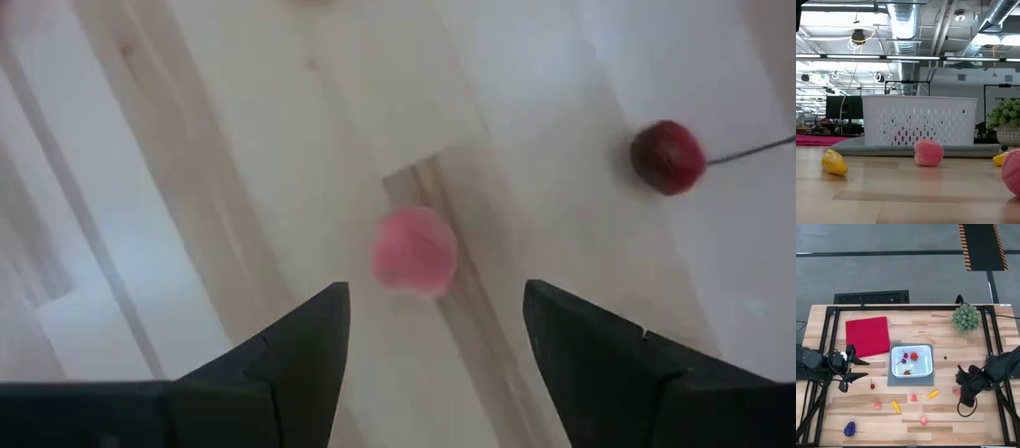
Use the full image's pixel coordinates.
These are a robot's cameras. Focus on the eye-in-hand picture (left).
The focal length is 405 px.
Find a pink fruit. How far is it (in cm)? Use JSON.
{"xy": [415, 249], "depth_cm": 13.5}
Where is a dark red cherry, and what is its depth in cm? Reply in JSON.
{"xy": [668, 157], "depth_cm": 12.2}
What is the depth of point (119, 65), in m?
0.166
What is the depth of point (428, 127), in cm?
14.9
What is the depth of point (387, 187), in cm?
15.4
